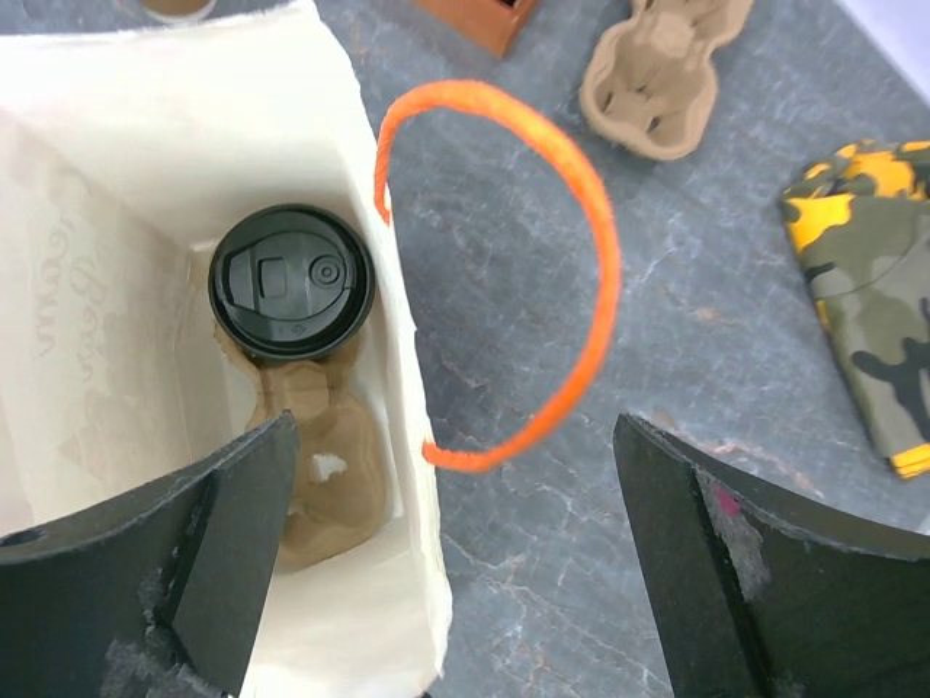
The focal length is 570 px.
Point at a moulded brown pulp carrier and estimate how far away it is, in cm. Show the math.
Location: (647, 98)
Edges: (599, 41), (717, 85)
Apparent size = √((717 − 599)² + (85 − 41)²) = 126 px
Physical size ≈ 10.3 cm
Distance from the camera = focal length × physical size ÷ apparent size = 570 × 10.3 ÷ 126 = 46.6 cm
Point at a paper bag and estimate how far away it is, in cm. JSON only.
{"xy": [143, 141], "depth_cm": 22.8}
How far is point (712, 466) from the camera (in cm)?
10.7
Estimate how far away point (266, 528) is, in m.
0.12
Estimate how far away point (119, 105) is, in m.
0.20
